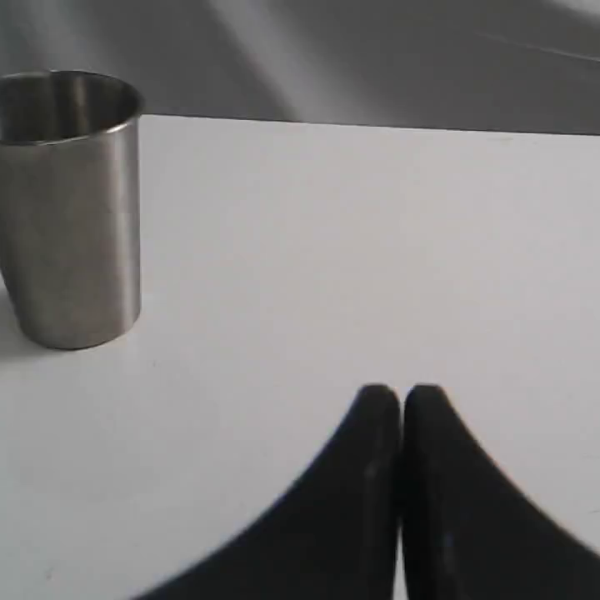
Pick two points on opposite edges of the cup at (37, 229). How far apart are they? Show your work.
True span ≈ 13.4 cm
Opposite edges: (37, 73), (37, 343)
Span in the image = 343 - 73 = 270 px
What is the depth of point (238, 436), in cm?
34.6
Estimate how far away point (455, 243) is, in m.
0.515
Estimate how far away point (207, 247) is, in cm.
47.7
